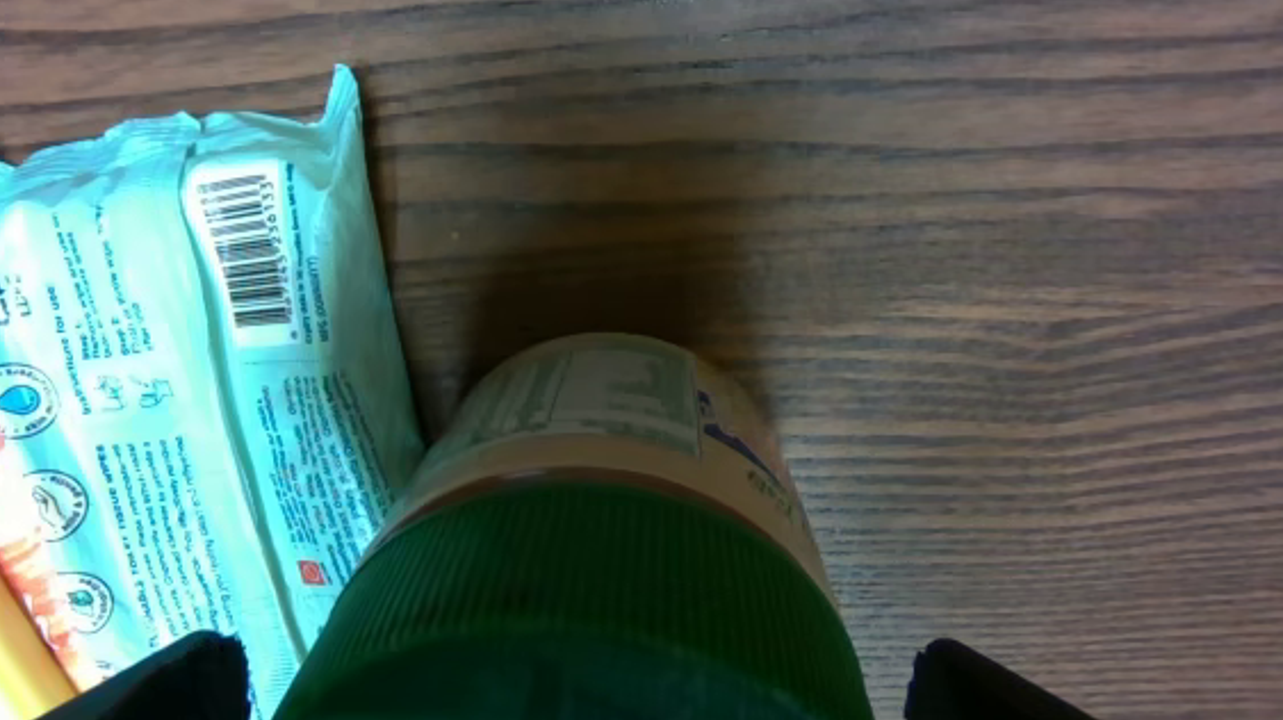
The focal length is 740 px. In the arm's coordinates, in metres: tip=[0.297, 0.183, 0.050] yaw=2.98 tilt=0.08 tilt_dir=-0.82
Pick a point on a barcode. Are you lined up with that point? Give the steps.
Barcode: at (240, 201)
Where the gripper would land: (600, 470)
Gap right in the picture: about -0.057 m
Gap up in the picture: about 0.053 m
Picture right, in the arm's axes = (cos(yaw), sin(yaw)) = (cos(2.98), sin(2.98)) = (-0.987, 0.161)
Picture up, in the arm's axes = (-sin(yaw), cos(yaw)) = (-0.161, -0.987)
Move = gap right * picture right + gap up * picture up = -0.057 * (-0.987, 0.161) + 0.053 * (-0.161, -0.987) = (0.048, -0.061) m
Target = tip + move = (0.297, 0.183) + (0.048, -0.061) = (0.345, 0.122) m
Distance to move = sqrt(0.048^2 + (-0.061)^2) = 0.078 m
Lined up (within 0.02 m)? 0.078 >= 0.02, so no
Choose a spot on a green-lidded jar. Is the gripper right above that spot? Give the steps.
Green-lidded jar: at (579, 659)
Where the gripper would land: (600, 470)
Gap right in the picture: about 0.002 m
Gap up in the picture: about 0.026 m, ignoring height (the point only appears below the landing spot because of the viewpoint)
Picture right, in the arm's axes = (cos(yaw), sin(yaw)) = (cos(2.98), sin(2.98)) = (-0.987, 0.161)
Picture up, in the arm's axes = (-sin(yaw), cos(yaw)) = (-0.161, -0.987)
Move = gap right * picture right + gap up * picture up = 0.002 * (-0.987, 0.161) + 0.026 * (-0.161, -0.987) = (-0.006, -0.025) m
Target = tip + move = (0.297, 0.183) + (-0.006, -0.025) = (0.291, 0.158) m
Distance to move = sqrt((-0.006)^2 + (-0.025)^2) = 0.026 m
Lined up (within 0.02 m)? 0.026 >= 0.02, so no
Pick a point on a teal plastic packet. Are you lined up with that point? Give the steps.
Teal plastic packet: at (156, 265)
Where the gripper would land: (600, 470)
Gap right in the picture: about -0.072 m
Gap up in the picture: about 0.044 m
Picture right, in the arm's axes = (cos(yaw), sin(yaw)) = (cos(2.98), sin(2.98)) = (-0.987, 0.161)
Picture up, in the arm's axes = (-sin(yaw), cos(yaw)) = (-0.161, -0.987)
Move = gap right * picture right + gap up * picture up = -0.072 * (-0.987, 0.161) + 0.044 * (-0.161, -0.987) = (0.064, -0.055) m
Target = tip + move = (0.297, 0.183) + (0.064, -0.055) = (0.361, 0.128) m
Distance to move = sqrt(0.064^2 + (-0.055)^2) = 0.084 m
Lined up (within 0.02 m)? 0.084 >= 0.02, so no
